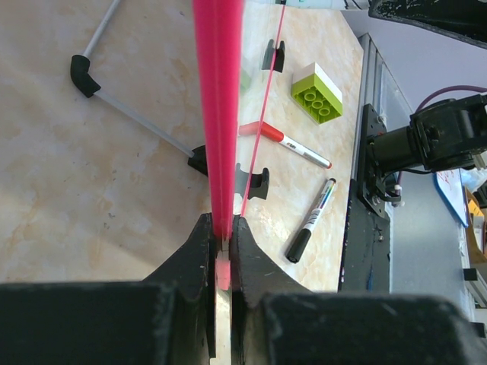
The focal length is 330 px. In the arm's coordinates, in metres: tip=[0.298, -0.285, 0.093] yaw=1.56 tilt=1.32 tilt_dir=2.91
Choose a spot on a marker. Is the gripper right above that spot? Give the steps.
Marker: pixel (298, 245)
Where the gripper would land: (136, 248)
Offset right in the picture ≈ 0.170 m
Offset up in the picture ≈ 0.023 m
Picture right, in the arm's axes = (cos(yaw), sin(yaw)) = (cos(1.56), sin(1.56)) = (0.011, 1.000)
Picture up, in the arm's axes = (-sin(yaw), cos(yaw)) = (-1.000, 0.011)
Move = offset right · picture right + offset up · picture up = 0.170 · (0.011, 1.000) + 0.023 · (-1.000, 0.011) = (-0.021, 0.170) m
New position = tip + move = (0.298, -0.285) + (-0.021, 0.170) = (0.277, -0.115) m
Length of the move = √((-0.021)² + 0.170²) = 0.171 m
Lined up (within 0.02 m)? 0.171 ≥ 0.02, so no
